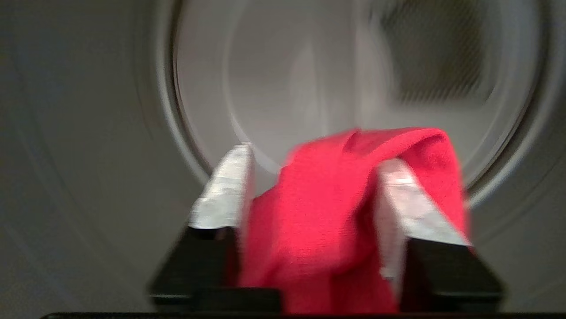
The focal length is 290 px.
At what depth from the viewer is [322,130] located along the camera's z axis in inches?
20.34

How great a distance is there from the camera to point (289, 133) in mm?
526

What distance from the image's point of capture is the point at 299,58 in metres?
0.361
